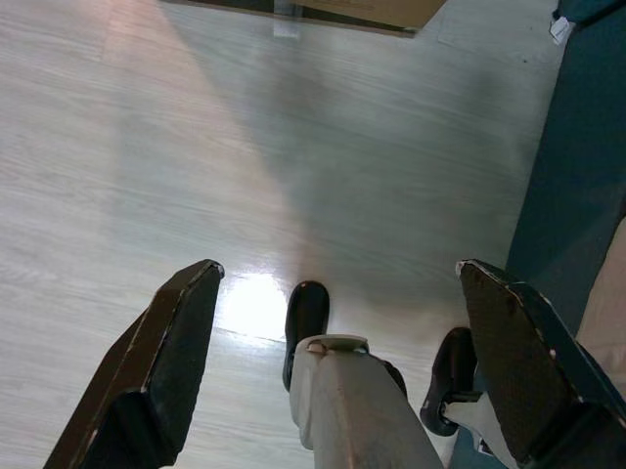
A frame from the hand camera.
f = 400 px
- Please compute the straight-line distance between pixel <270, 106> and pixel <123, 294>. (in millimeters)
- The distance is about 379 millimeters.
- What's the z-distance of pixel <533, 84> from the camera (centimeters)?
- That's 65.3 centimeters.
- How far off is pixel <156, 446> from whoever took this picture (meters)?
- Roughly 0.074 meters.
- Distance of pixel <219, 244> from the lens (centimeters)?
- The camera is 63.1 centimeters from pixel <219, 244>.
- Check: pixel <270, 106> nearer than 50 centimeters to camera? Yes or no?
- No
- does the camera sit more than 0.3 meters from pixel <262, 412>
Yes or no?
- Yes
